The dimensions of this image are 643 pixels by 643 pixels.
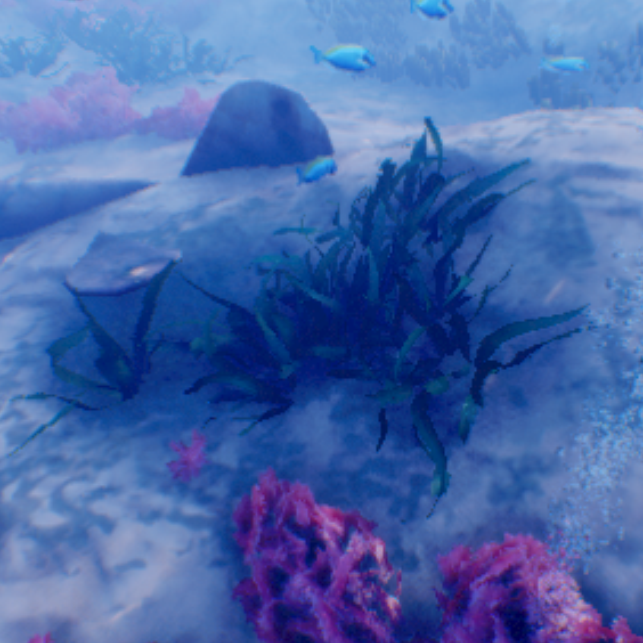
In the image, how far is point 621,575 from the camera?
4.31 meters

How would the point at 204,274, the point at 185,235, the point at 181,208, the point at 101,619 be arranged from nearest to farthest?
1. the point at 101,619
2. the point at 204,274
3. the point at 185,235
4. the point at 181,208

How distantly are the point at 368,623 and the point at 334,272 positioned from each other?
2934 mm

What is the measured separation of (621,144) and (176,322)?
4290mm

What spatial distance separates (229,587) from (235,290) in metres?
2.93

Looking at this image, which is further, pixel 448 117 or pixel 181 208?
pixel 448 117

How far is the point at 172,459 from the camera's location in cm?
556

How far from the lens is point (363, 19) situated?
1722cm

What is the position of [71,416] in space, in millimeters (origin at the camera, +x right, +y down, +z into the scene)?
(-1991, 778, 6111)

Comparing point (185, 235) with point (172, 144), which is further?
point (172, 144)

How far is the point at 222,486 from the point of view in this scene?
5354 millimetres

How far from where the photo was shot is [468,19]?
49.3ft

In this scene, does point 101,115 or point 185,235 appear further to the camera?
point 101,115

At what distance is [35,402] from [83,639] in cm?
226

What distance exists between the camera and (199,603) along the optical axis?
15.7ft

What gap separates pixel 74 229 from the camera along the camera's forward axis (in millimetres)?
8816

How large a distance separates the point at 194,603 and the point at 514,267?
3.44m

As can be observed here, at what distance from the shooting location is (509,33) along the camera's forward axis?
14.7m

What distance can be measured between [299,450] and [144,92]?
473 inches

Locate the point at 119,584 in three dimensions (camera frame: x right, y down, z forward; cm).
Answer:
(-131, 175, 492)

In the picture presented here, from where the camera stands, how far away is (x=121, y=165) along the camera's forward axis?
11.1 m

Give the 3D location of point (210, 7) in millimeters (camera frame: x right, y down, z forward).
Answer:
(-2700, -7900, 19089)

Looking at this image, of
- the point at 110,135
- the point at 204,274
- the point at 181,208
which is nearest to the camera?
the point at 204,274
